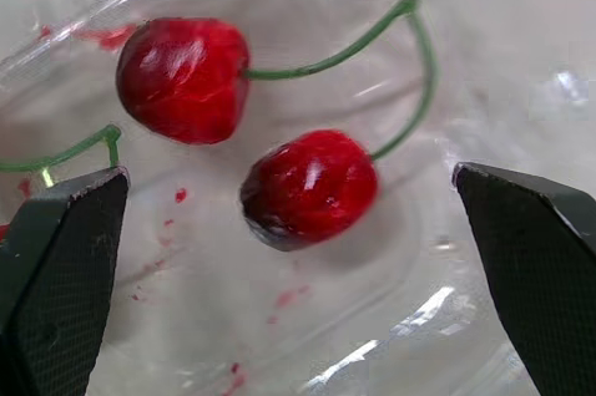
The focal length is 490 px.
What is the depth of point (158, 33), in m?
0.109
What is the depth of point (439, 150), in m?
0.121
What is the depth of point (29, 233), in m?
0.068
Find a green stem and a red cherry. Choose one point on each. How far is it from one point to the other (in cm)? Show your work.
Green stem: pixel (408, 4), depth ≈ 12.3 cm
Red cherry: pixel (181, 85), depth ≈ 10.6 cm
Difference in the image plane ≈ 5.9 cm
Depth difference = 12.3 - 10.6 = 1.7 cm
Straight-line distance = √(difference in the image plane² + depth difference²) = √(5.9² + 1.7²) = 6.1 cm
